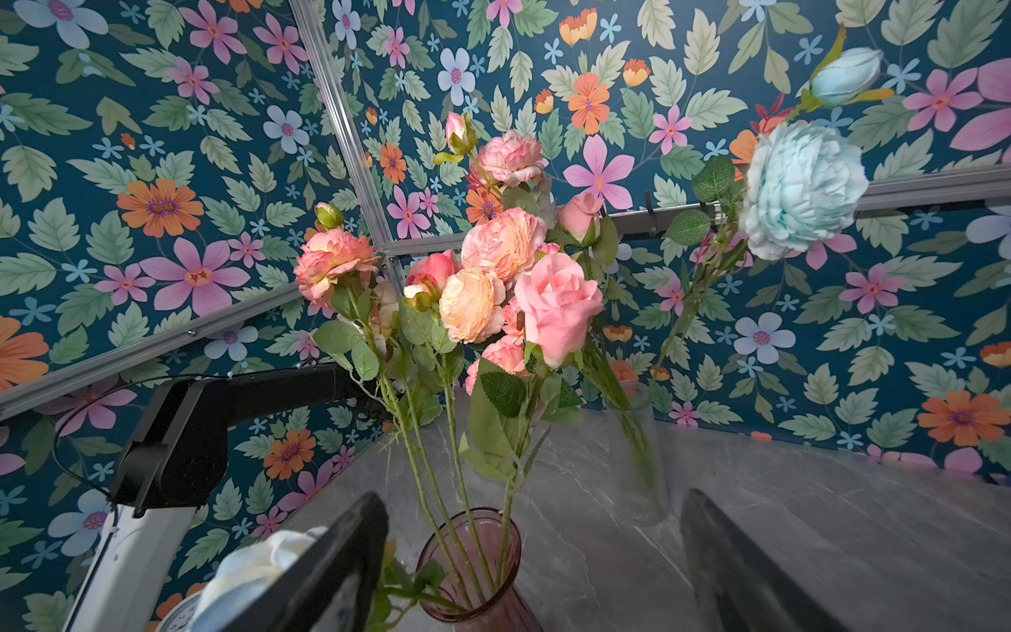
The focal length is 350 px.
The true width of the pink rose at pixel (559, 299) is five centimetres.
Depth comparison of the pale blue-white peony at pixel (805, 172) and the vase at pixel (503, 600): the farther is the vase.
